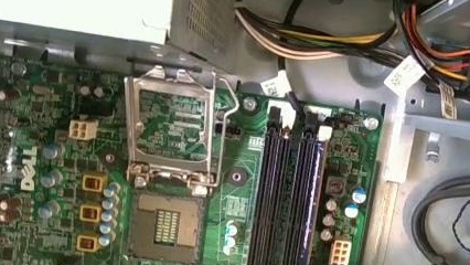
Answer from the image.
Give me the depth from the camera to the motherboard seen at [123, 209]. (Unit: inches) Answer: I'd estimate 10.2 in.
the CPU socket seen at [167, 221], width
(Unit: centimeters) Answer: About 4.3 cm across.
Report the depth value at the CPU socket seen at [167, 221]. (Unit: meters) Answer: Approximately 0.260 m.
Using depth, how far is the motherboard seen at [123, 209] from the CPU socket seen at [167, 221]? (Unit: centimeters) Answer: They're about 2.7 cm apart.
